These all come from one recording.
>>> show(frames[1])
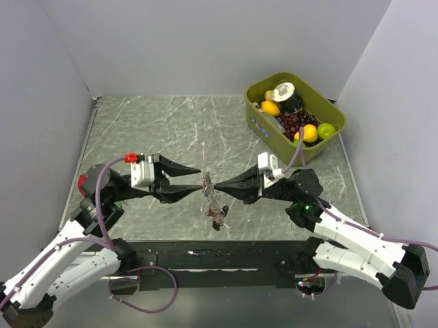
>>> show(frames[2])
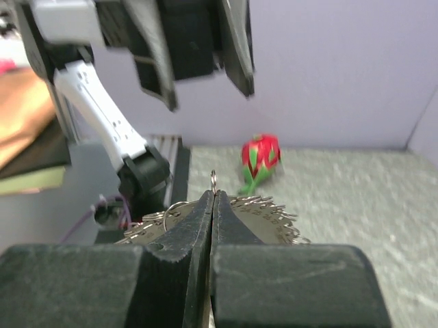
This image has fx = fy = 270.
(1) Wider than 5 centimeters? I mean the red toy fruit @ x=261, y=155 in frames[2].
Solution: yes
